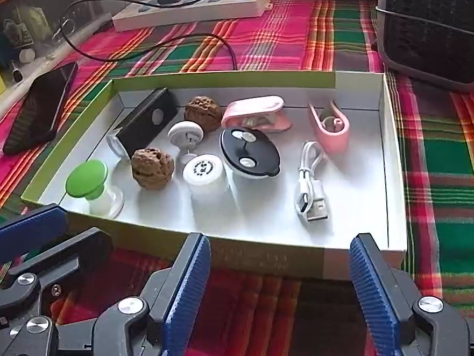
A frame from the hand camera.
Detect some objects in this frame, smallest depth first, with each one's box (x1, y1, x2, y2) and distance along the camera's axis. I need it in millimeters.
white usb cable: [295, 141, 329, 222], 187 mm
shallow cardboard box: [23, 72, 407, 279], 192 mm
white round container: [183, 154, 229, 200], 199 mm
black oval case: [220, 127, 280, 178], 213 mm
pink stapler: [308, 101, 350, 155], 235 mm
pink stapler: [222, 96, 291, 132], 238 mm
black smartphone: [2, 62, 77, 155], 293 mm

